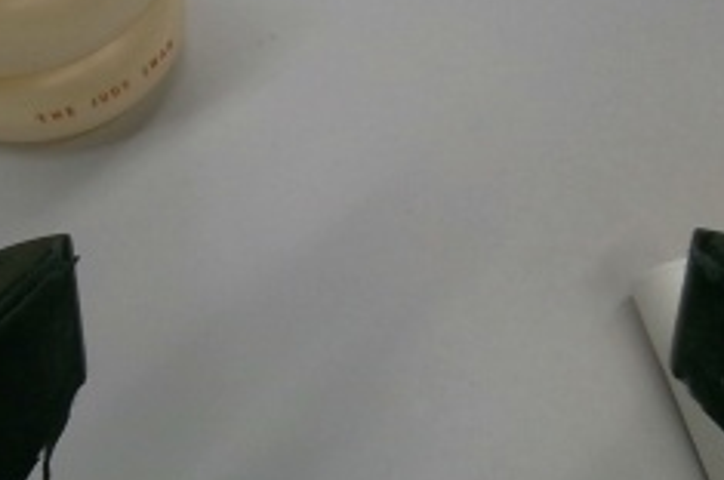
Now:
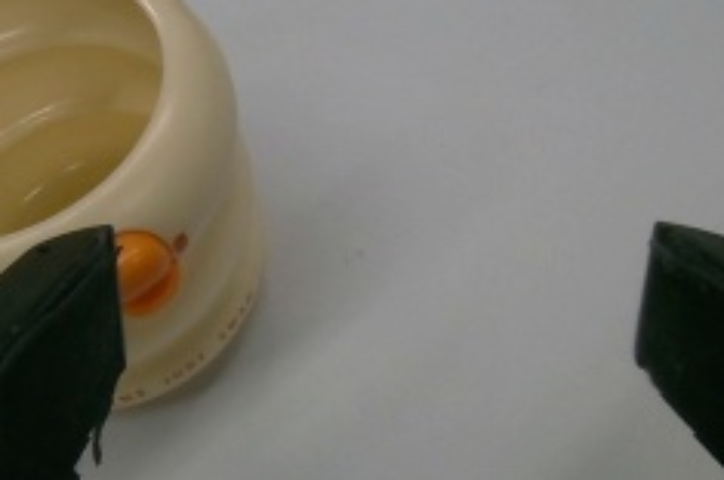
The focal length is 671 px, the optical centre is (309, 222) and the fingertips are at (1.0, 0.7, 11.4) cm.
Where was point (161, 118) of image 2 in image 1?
out of view
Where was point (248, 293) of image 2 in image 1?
[169, 40]
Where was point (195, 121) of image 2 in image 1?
out of view
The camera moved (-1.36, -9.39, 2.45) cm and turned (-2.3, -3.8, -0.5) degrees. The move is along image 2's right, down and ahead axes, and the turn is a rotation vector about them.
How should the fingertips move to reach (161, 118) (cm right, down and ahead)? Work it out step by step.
Match in image 1: out of view, so can't triangulate
Estimated depth ≈ 14.2 cm
Right of the camera = (x - centre x) · depth / focal length = (161 - 309) · 14.2 / 671 = -3.1 cm
Down from the camera = (y - centre y) · depth / focal length = (118 - 222) · 14.2 / 671 = -2.2 cm
Offset = (right, down, depth) - fingertips = (-3.1, -2.2, 14.2) - (1.0, 0.7, 11.4) = (-4.1, -2.9, 2.8) cm
Between the fingers? no
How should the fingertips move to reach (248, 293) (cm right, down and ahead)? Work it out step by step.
Match in image 1: (169, 40)
Lens distortion: small
Without the rotation = (169, 40) rotated by (2.3, 3.8, 0.5) degrees = (215, 12)
Disparity in y = 12 - 293 = -281 px
Pixels from centre = 12 - 222 = -210 px
Depth = (focal length · move down - pixels from centre · move ahead) / disparity = (671 · (-9.39) - (-210) · 2.45) / (-281) = (-6300.69 - (-514.5)) / (-281) = -5786.19 / (-281) = 20.6 cm
Right of the camera = (x - centre x) · depth / focal length = (248 - 309) · 20.6 / 671 = -1.9 cm
Down from the camera = (y - centre y) · depth / focal length = (293 - 222) · 20.6 / 671 = 2.2 cm
Offset = (right, down, depth) - fingertips = (-1.9, 2.2, 20.6) - (1.0, 0.7, 11.4) = (-2.9, 1.5, 9.2) cm
Between the fingers? no
